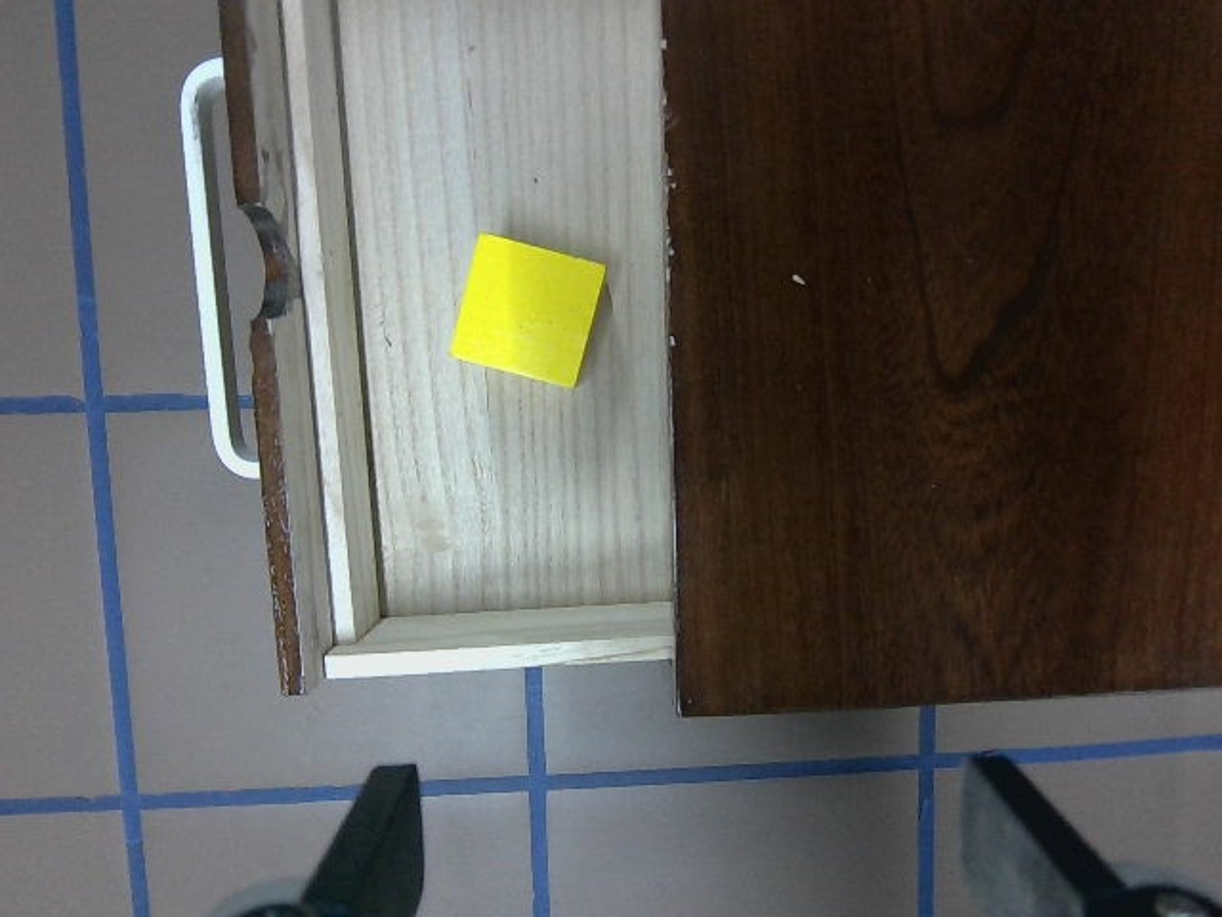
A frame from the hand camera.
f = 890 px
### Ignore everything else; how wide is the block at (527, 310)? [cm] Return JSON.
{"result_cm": 5.0}

